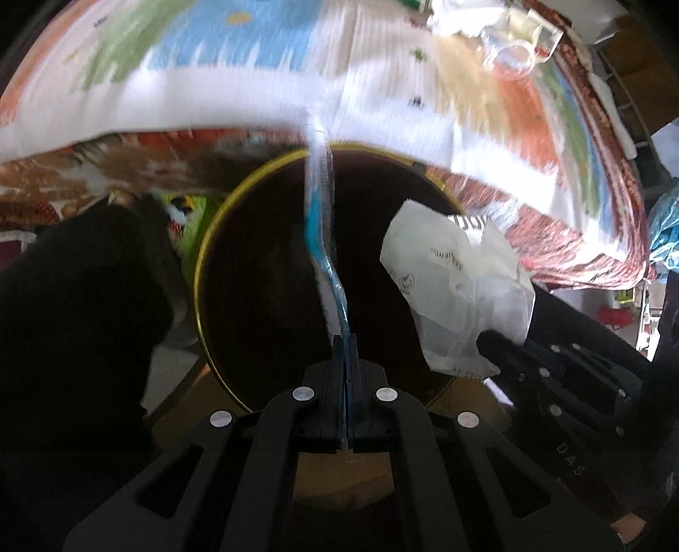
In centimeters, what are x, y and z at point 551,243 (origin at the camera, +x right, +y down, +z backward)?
(29.9, -5.4, -28.5)

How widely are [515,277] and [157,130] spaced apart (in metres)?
0.26

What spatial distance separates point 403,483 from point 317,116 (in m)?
0.20

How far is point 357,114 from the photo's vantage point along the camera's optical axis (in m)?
0.16

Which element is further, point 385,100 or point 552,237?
point 552,237

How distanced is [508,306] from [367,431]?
10.9cm

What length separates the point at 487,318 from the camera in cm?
13.2

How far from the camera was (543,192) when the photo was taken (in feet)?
0.72

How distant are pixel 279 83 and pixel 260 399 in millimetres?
234

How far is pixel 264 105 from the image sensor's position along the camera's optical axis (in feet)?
0.47

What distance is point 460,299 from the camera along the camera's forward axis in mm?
138

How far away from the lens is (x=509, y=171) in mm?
201

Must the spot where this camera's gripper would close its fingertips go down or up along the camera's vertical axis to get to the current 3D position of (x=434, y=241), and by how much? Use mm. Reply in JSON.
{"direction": "up", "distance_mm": 59}

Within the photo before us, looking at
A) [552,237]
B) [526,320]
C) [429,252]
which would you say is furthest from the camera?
[552,237]

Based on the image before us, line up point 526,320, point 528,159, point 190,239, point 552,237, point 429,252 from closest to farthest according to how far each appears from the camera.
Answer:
point 526,320, point 429,252, point 528,159, point 552,237, point 190,239

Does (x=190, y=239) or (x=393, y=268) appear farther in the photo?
(x=190, y=239)

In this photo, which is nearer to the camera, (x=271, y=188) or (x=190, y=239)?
(x=271, y=188)

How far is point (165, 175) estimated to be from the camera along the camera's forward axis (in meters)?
0.21

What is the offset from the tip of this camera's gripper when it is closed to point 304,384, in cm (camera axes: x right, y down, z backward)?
(-1.3, 0.1, 4.6)

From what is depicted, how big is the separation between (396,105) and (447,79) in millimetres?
68

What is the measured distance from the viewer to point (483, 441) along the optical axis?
53 millimetres

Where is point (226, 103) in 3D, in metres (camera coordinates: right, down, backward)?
(-0.080, -0.121, -0.134)

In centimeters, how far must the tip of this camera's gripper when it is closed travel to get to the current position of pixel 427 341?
5.7

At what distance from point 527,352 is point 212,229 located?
210 mm

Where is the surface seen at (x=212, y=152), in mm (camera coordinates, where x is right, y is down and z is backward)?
(-108, -105, -175)

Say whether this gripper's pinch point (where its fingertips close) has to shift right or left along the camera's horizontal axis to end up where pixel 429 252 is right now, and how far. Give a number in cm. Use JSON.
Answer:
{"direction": "right", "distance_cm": 5.3}

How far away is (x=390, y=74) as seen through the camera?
150 mm
